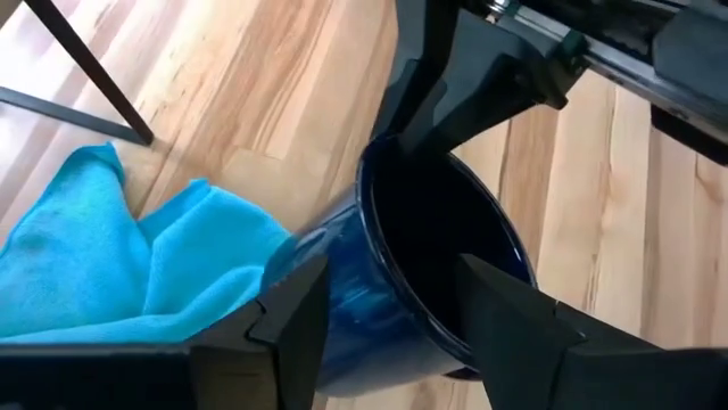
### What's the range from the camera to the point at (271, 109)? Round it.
31 centimeters, roughly.

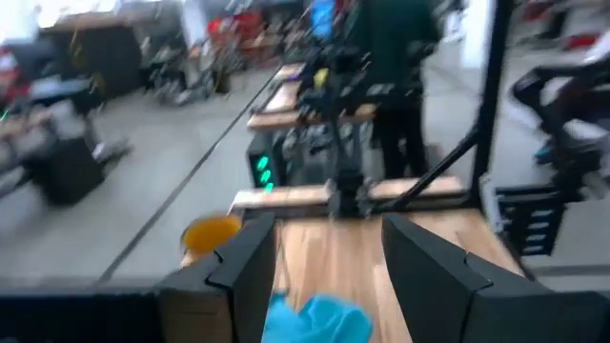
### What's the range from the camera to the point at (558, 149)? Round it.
83 centimeters, roughly.

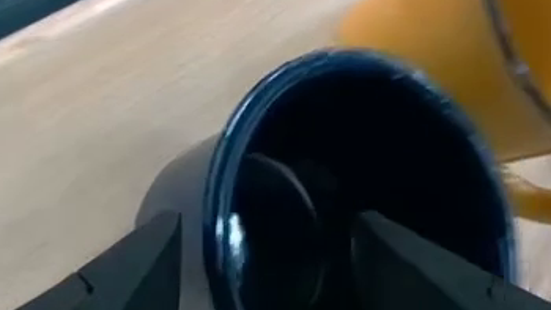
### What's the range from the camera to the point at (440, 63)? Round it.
20 centimeters, roughly.

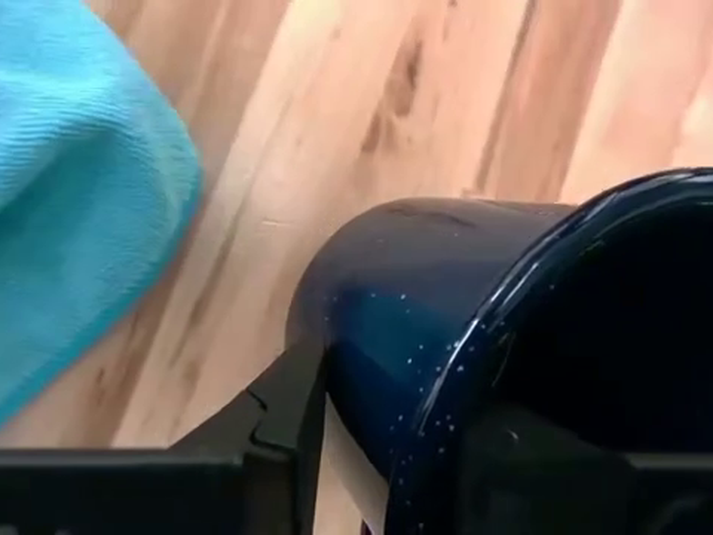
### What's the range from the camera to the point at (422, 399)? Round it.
7 centimeters, roughly.

